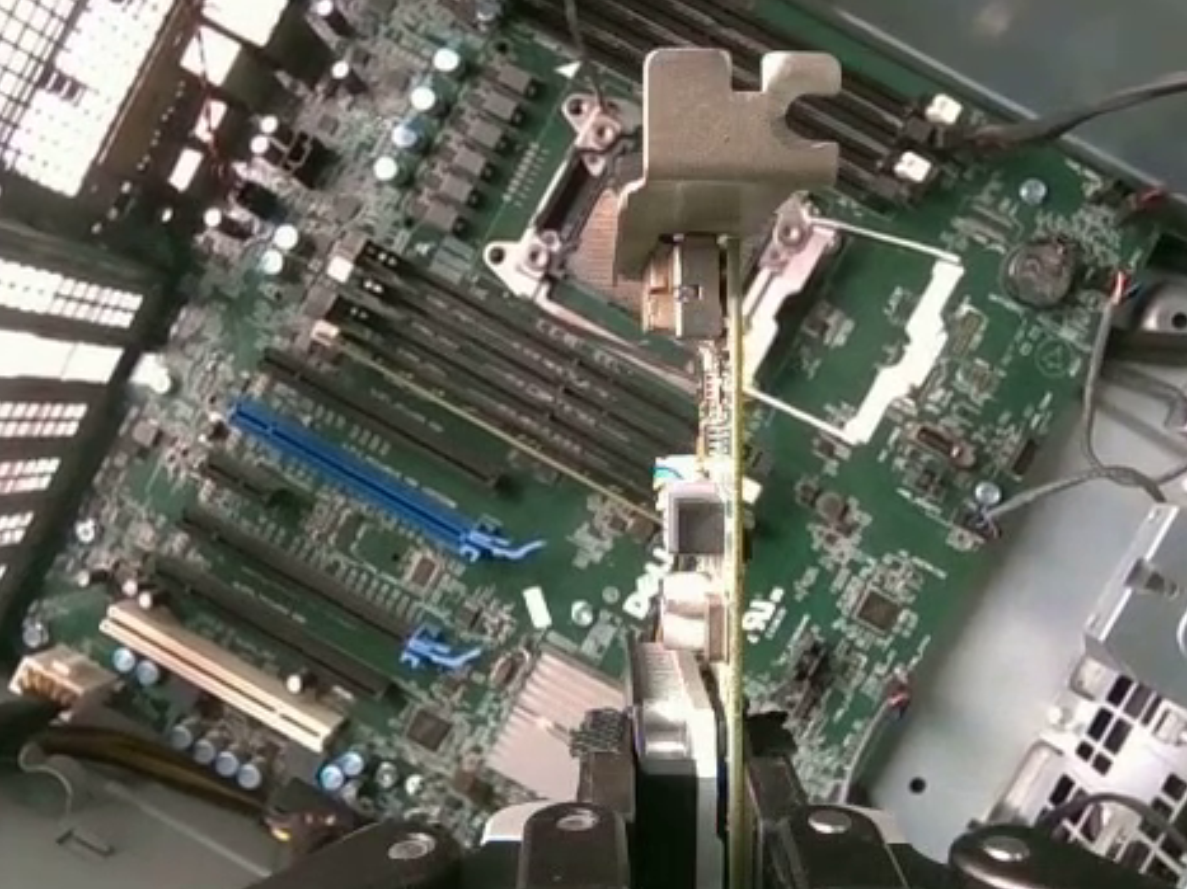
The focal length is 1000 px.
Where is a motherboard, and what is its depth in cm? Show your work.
Location: (364, 565)
Edges: (199, 241), (965, 607)
Size in the image = sqrt((965 - 199)**2 + (607 - 241)**2) = 849 px
Physical size ~ 28.9 cm
Depth = focal length * physical size / size in the image = 1000 * 28.9 / 849 = 34.0 cm
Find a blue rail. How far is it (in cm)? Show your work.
Location: (257, 422)
Edges: (232, 416), (519, 558)
Size in the image = sqrt((519 - 232)**2 + (558 - 416)**2) = 320 px
Physical size ~ 10.9 cm
Depth = focal length * physical size / size in the image = 1000 * 10.9 / 320 = 34.1 cm
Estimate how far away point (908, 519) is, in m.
0.334
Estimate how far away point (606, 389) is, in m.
0.334
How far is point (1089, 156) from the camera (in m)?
0.325
